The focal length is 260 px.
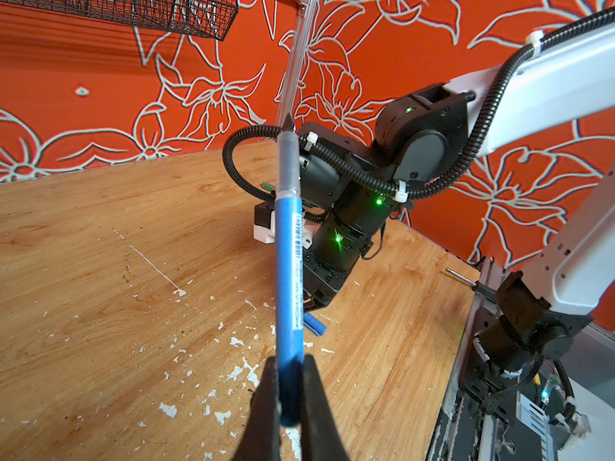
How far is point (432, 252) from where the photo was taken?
2.117 ft

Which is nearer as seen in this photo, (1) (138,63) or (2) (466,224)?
(1) (138,63)

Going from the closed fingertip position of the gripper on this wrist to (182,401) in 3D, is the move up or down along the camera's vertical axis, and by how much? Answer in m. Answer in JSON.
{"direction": "down", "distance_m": 0.124}

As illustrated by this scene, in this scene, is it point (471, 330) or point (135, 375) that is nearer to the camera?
point (135, 375)

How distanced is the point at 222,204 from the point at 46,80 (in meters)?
0.360

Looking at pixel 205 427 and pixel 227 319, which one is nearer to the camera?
pixel 205 427

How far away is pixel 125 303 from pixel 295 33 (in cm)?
82.2

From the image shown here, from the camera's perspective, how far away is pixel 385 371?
0.376 meters

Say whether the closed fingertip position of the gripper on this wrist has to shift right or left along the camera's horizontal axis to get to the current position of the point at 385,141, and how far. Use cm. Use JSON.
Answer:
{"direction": "right", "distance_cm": 7.8}

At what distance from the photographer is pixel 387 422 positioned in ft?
1.075

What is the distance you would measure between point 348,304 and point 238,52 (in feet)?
2.151

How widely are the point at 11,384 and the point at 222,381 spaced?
0.203 meters

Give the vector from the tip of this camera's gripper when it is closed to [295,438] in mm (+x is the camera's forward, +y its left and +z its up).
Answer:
(189, 7, -161)

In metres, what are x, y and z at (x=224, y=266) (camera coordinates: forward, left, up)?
(0.427, 0.140, -0.055)

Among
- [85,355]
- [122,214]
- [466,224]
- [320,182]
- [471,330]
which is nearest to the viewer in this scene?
[320,182]

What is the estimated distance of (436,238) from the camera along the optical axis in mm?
762

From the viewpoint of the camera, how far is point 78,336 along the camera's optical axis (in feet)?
0.943

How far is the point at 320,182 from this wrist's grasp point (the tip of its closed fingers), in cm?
18.1

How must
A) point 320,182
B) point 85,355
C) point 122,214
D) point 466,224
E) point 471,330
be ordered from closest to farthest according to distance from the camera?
point 320,182, point 85,355, point 122,214, point 471,330, point 466,224

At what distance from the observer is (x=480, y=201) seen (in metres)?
0.670

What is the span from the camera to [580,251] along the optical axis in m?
0.317

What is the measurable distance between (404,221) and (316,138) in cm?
63.1

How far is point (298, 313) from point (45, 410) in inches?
12.59

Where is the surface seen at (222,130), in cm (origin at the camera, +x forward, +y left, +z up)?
(75.4, 25.7, 28.2)

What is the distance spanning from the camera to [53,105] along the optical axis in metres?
0.437

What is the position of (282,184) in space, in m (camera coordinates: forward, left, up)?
(0.087, 0.009, 0.015)

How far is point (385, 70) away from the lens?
0.692 m
